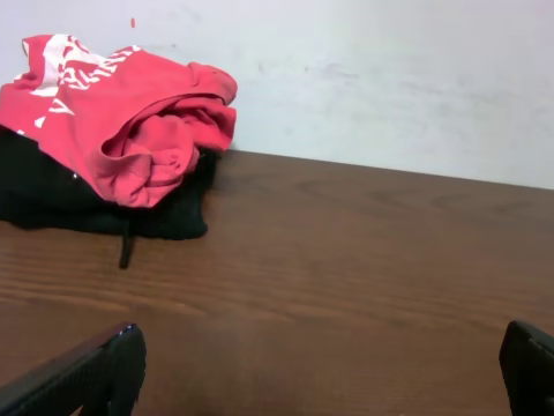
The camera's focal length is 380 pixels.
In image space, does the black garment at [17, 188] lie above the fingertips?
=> Yes
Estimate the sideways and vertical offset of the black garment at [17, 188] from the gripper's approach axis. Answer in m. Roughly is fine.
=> Left 0.28 m / down 0.06 m
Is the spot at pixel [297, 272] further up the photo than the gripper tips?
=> Yes
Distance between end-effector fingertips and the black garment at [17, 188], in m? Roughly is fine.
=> Around 0.38 m
